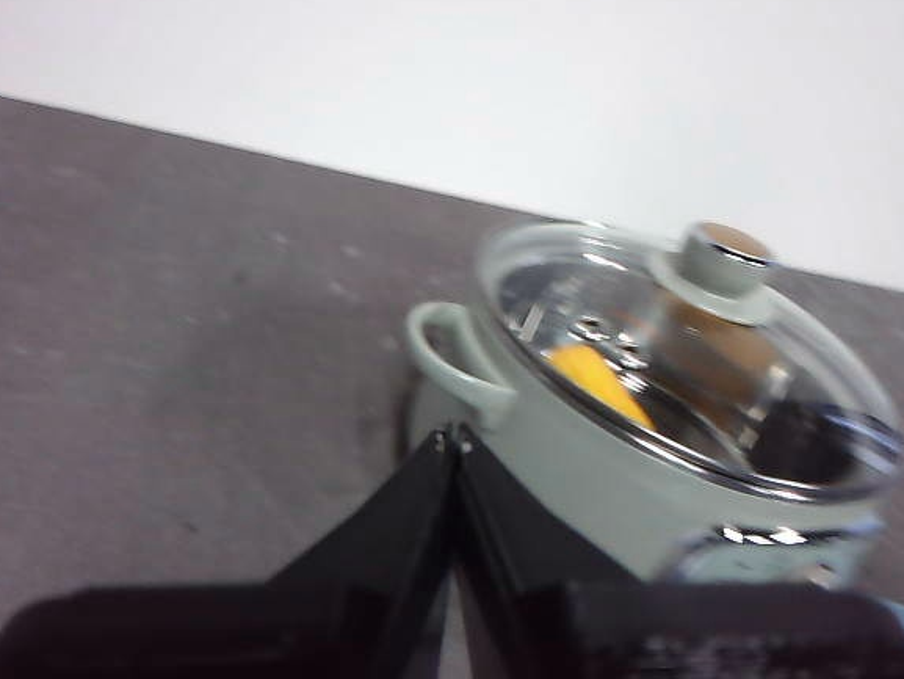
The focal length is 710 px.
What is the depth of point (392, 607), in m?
0.07
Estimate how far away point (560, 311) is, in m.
0.46
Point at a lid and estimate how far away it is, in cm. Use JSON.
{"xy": [796, 408], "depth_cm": 42.8}
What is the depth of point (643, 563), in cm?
30.7
